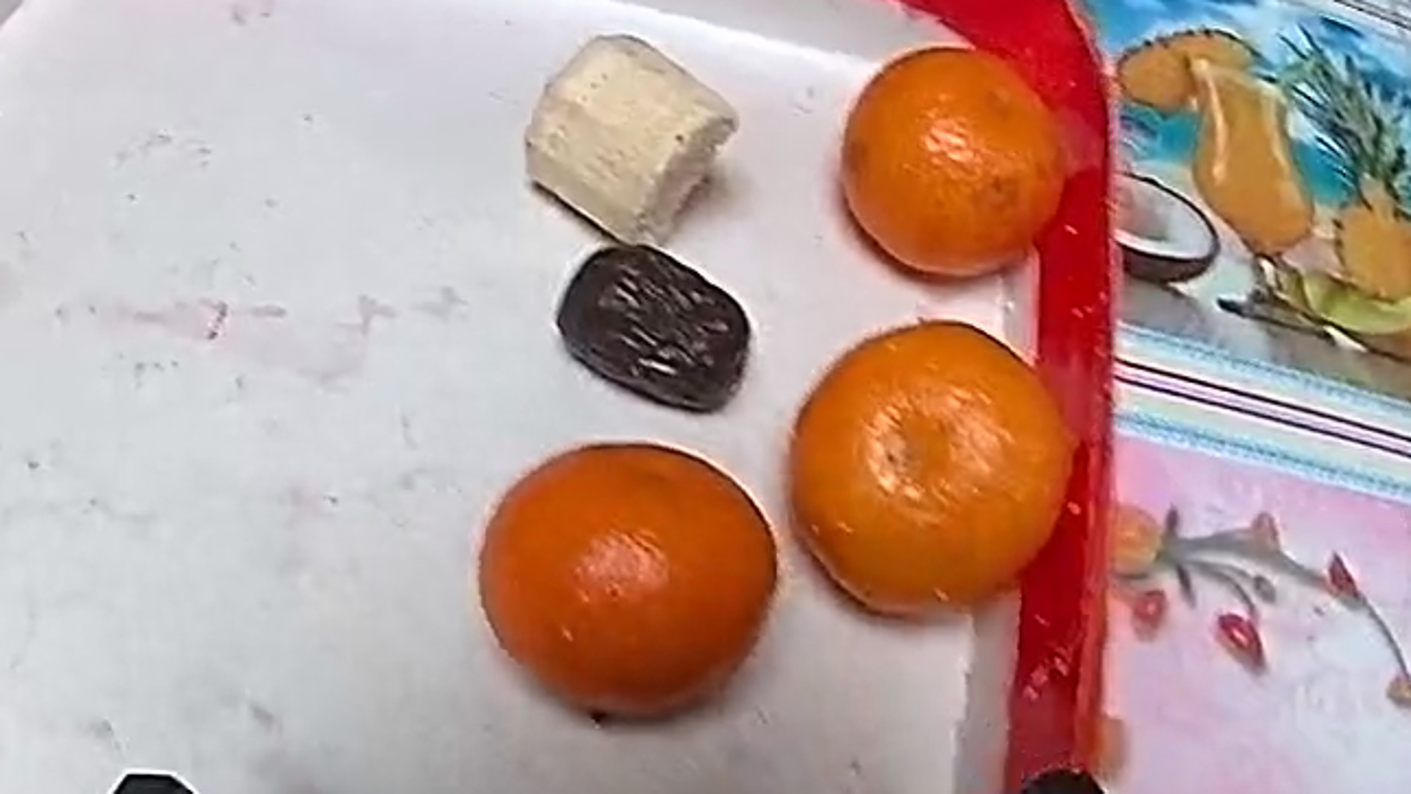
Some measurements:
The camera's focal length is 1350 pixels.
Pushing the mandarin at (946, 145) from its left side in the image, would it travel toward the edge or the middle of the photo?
the edge
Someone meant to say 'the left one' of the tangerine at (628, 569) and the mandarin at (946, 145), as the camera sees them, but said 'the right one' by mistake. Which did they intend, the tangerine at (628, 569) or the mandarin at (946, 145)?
the tangerine
